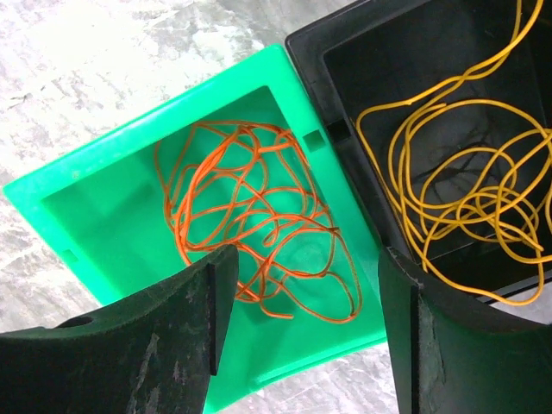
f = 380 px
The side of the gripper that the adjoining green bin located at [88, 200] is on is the left.
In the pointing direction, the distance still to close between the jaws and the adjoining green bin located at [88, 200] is 2.5 cm.
